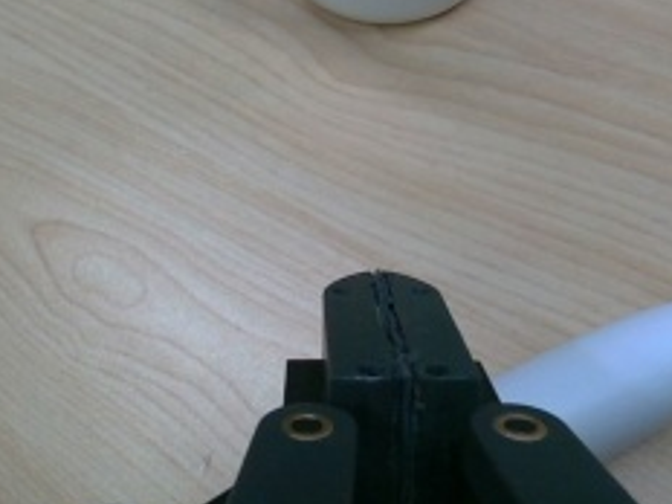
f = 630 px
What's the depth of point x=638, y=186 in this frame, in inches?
~7 inches

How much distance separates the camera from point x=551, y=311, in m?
~0.16 meters

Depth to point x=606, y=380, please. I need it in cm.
~13 centimeters

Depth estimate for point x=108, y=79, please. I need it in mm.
~214 millimeters

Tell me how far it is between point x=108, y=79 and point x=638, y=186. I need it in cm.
~17 centimeters

